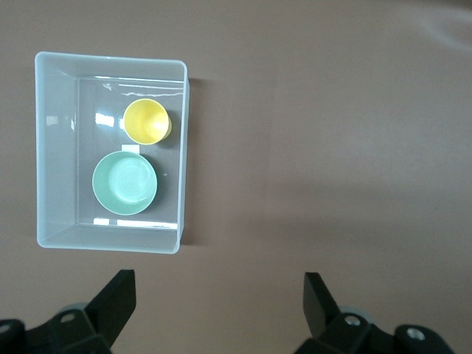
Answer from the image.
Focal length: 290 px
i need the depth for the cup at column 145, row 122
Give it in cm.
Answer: I'd say 52.8 centimetres.
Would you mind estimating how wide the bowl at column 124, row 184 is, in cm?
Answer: Looks like 11.8 centimetres.
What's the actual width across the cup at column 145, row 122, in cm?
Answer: Somewhere near 8.4 centimetres.
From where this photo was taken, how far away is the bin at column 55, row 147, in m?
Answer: Roughly 0.509 metres.
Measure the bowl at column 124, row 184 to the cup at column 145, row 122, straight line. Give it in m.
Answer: About 0.135 metres apart.
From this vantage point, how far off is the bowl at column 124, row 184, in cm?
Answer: 57.1 centimetres.
